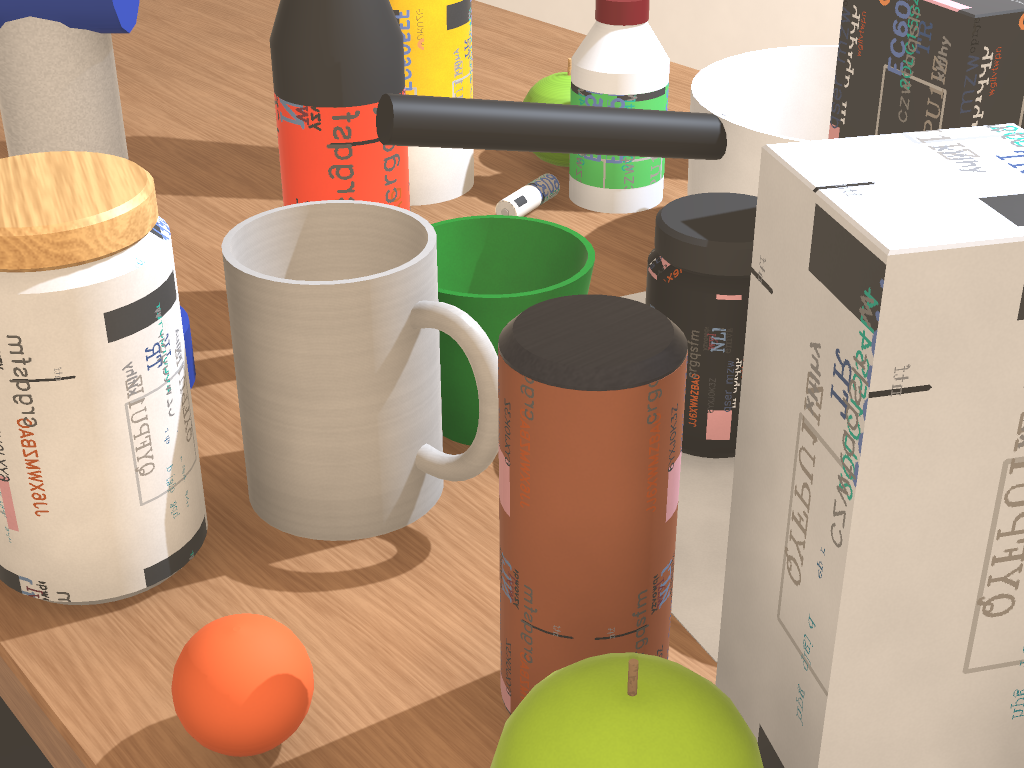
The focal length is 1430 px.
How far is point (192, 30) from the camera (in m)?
1.17
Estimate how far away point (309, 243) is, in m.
0.56
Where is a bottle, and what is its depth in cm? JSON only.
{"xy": [619, 80], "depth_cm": 78.6}
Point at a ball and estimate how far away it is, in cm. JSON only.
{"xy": [242, 684], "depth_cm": 41.7}
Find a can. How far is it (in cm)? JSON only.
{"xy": [586, 483], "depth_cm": 39.2}
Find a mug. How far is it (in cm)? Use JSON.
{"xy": [347, 368], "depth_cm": 50.5}
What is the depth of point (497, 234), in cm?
62.3
